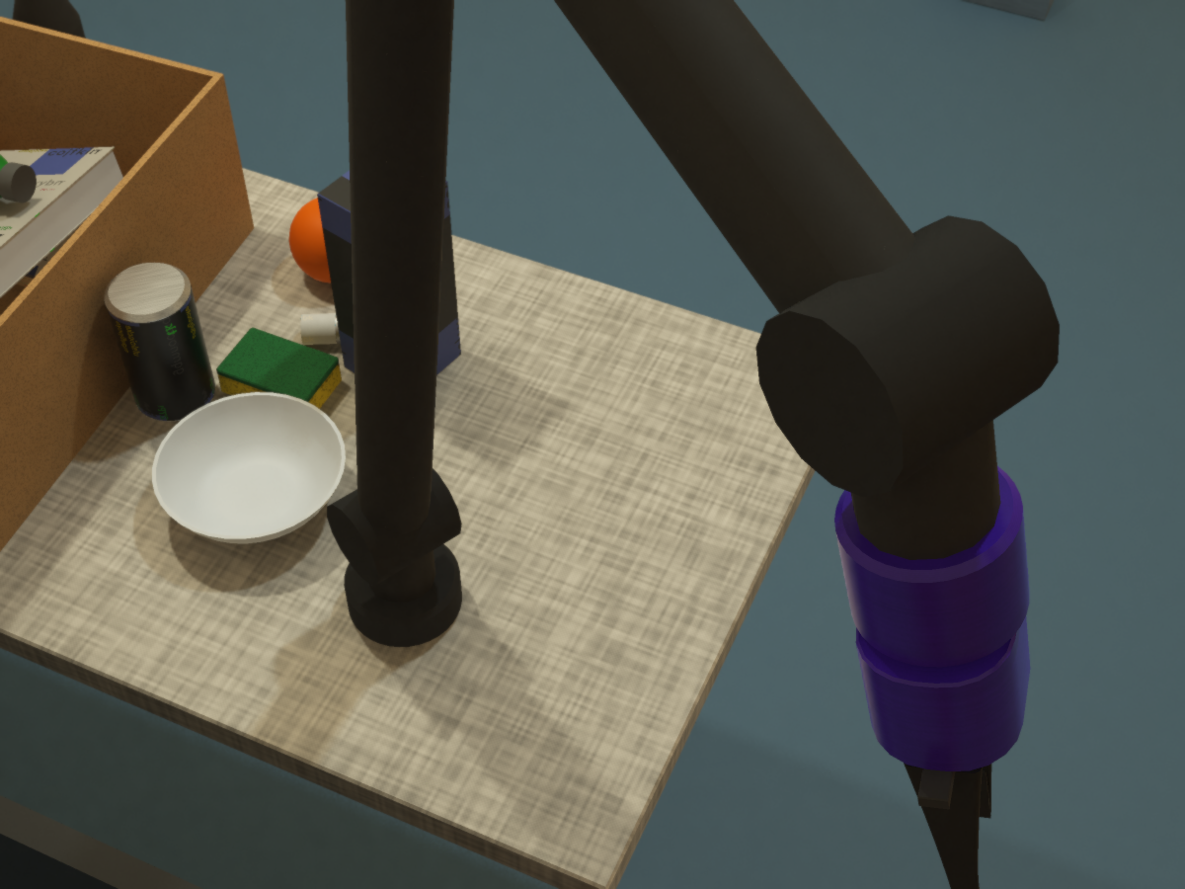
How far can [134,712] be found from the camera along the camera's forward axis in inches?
78.40

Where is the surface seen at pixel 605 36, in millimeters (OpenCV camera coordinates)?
(4, -138, 550)

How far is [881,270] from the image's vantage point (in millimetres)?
501

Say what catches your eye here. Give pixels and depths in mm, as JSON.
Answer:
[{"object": "sponge", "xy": [278, 368], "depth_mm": 1332}]

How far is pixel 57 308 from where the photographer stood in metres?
1.224

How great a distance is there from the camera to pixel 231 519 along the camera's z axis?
126.1 cm

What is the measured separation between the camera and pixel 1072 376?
2.368 m

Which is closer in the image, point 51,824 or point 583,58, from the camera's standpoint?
point 51,824

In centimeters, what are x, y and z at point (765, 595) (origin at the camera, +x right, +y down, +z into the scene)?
(22.4, 19.5, 211.2)

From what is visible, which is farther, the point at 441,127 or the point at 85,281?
the point at 85,281

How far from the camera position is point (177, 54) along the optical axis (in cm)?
285.9

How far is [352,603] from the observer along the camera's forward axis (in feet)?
3.859

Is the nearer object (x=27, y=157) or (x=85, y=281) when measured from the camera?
(x=85, y=281)

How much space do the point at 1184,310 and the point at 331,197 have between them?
164.6 centimetres

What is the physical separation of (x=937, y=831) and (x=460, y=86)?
2.316m

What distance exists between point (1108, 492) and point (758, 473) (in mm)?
1091

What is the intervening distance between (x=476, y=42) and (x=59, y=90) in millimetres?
1526

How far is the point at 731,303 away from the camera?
2.462m
